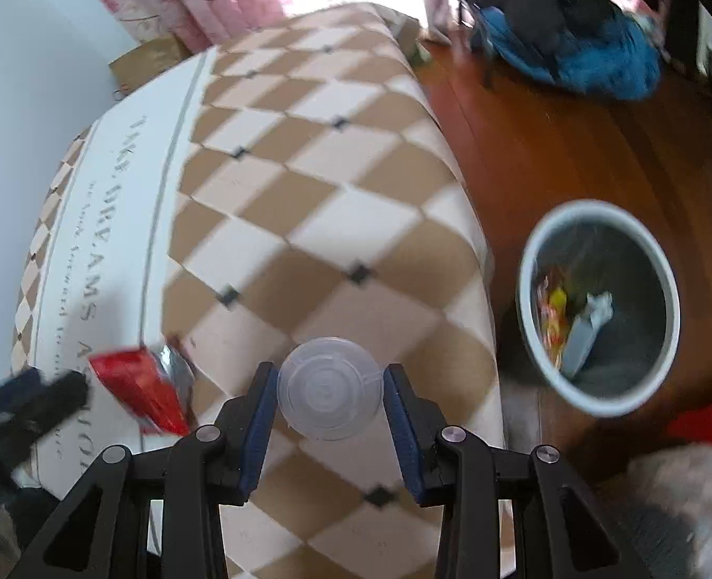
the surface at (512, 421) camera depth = 485 mm
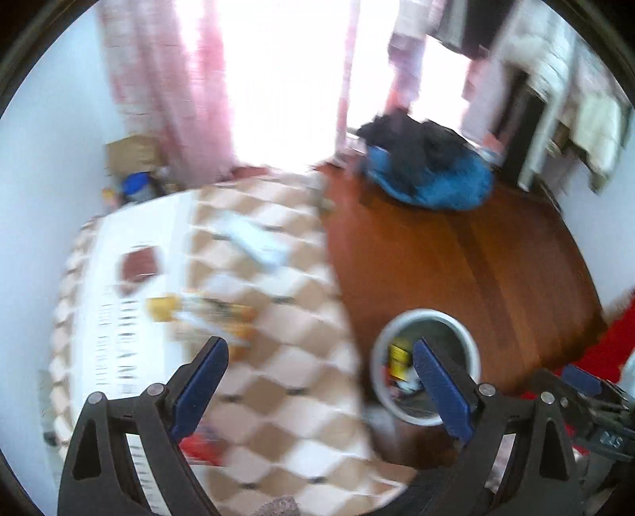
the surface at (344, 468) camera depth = 206 mm
